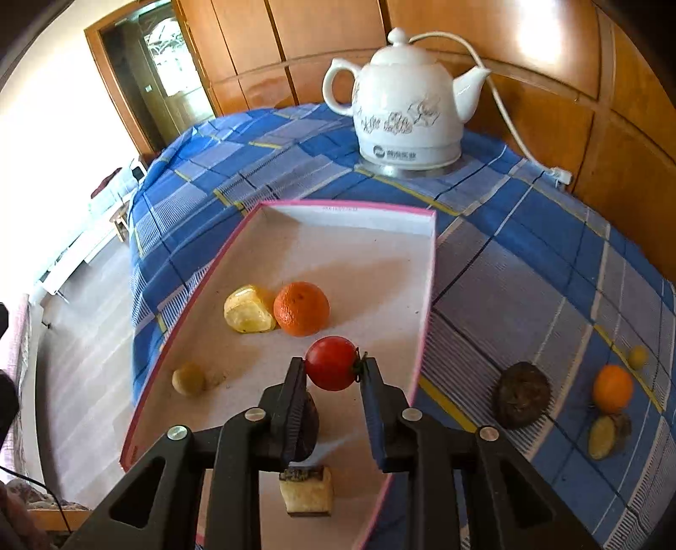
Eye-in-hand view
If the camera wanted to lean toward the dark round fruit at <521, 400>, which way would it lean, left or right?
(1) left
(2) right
(2) right
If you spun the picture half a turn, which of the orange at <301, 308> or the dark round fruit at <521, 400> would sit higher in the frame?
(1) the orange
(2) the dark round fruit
(2) the dark round fruit
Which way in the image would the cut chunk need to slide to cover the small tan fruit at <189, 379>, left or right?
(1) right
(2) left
(2) left
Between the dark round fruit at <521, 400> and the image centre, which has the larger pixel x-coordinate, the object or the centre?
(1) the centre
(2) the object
(2) the object
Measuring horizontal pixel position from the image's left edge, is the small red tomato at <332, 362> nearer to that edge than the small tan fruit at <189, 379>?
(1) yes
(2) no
(2) no
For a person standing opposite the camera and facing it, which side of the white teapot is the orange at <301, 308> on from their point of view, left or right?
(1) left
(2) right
(2) right
